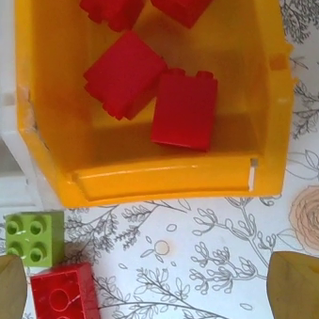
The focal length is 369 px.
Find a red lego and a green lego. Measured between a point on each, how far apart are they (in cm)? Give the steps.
Red lego: at (65, 311), depth ≈ 21.4 cm
Green lego: at (34, 236), depth ≈ 22.2 cm
Offset across the image ≈ 4.6 cm
Depth offset = 22.2 - 21.4 = 0.8 cm
Total distance = sqrt(offset across the image^2 + depth offset^2) = sqrt(4.6^2 + 0.8^2) = 4.7 cm
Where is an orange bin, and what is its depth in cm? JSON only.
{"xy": [266, 46], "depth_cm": 15.1}
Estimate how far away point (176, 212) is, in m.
0.228
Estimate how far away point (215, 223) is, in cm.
22.3
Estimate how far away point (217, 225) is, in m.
0.222
